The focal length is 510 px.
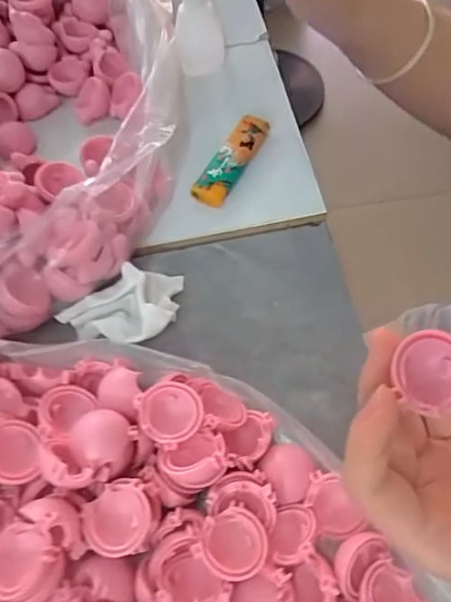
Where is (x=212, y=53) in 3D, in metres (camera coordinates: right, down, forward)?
(-0.010, -0.192, 0.400)

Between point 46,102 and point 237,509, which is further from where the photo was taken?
point 46,102

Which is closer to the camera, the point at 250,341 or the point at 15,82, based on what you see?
the point at 250,341

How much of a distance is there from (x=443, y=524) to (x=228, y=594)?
9.3 cm

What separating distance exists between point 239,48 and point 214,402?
305 millimetres

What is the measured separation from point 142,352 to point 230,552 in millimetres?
105

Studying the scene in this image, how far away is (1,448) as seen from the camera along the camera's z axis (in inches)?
9.23

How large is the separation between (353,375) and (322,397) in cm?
2.1

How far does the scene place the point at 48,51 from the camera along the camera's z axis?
39.1 cm

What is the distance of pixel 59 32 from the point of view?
0.401m

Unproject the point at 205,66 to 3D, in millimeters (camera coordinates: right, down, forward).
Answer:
(-16, -186, 406)

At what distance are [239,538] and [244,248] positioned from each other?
0.176m

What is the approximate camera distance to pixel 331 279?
0.310 metres

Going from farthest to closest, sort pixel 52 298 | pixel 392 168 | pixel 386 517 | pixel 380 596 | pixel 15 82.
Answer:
1. pixel 392 168
2. pixel 15 82
3. pixel 52 298
4. pixel 380 596
5. pixel 386 517

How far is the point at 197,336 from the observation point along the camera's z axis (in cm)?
29.9

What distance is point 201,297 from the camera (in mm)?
314

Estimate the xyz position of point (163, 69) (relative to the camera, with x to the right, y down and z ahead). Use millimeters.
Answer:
(-45, -167, 371)

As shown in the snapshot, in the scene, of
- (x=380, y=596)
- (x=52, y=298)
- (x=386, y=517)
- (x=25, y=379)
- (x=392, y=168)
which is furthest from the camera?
(x=392, y=168)

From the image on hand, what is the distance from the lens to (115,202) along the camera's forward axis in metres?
0.319

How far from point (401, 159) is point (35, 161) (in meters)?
1.193

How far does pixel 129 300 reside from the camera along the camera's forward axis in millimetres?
308

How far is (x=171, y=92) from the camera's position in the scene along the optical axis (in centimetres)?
36.7

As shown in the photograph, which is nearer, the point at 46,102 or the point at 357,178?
the point at 46,102
